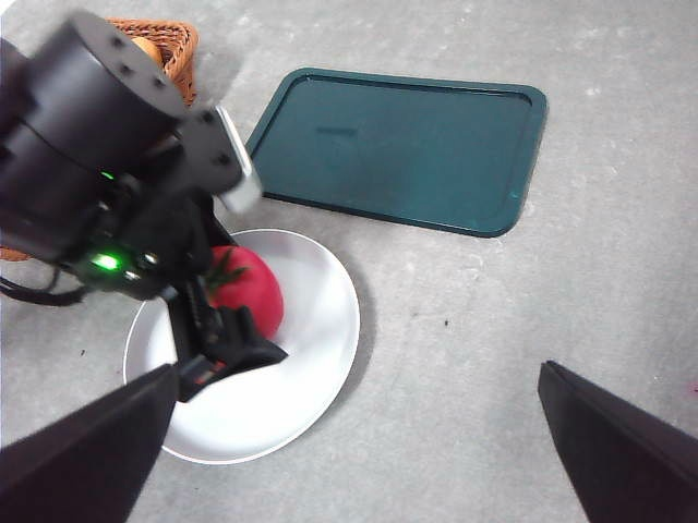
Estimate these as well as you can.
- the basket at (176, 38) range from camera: 51 centimetres
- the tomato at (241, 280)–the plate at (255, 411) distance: 10 centimetres
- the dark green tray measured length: 27 centimetres
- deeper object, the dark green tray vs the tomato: the dark green tray
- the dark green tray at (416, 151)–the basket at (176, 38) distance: 28 centimetres
